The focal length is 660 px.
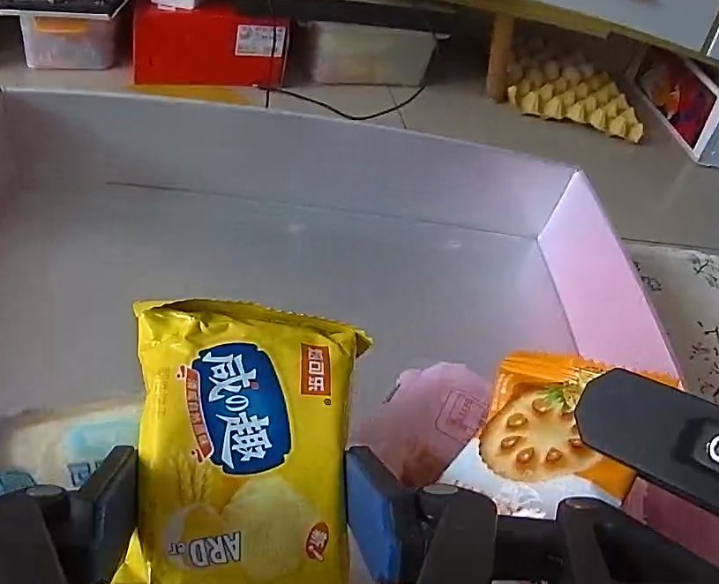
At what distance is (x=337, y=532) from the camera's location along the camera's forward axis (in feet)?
0.461

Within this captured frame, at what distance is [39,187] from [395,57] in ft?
2.726

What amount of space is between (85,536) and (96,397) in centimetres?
10.8

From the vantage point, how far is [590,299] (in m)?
0.263

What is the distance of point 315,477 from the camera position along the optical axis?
0.144m

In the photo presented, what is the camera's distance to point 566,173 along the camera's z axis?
0.918ft

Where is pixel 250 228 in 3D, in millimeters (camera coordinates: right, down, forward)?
(-43, -26, 262)

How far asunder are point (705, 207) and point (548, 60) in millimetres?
402

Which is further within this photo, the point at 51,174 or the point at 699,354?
the point at 699,354

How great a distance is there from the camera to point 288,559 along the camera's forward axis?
0.135 m

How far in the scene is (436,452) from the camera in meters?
0.186

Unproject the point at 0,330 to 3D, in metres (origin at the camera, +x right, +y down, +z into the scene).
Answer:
(-0.121, 0.013, 0.198)

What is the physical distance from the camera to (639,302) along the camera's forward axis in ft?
0.764

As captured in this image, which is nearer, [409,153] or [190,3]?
[409,153]

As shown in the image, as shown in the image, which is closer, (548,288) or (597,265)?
(597,265)

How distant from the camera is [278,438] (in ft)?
0.480

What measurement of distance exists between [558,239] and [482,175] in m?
0.046

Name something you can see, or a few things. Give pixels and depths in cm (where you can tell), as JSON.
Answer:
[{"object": "pink box", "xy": [591, 241], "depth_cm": 26.6}, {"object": "orange cracker pack", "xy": [536, 442]}, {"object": "yellow snack pack", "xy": [241, 461], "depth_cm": 14.2}]
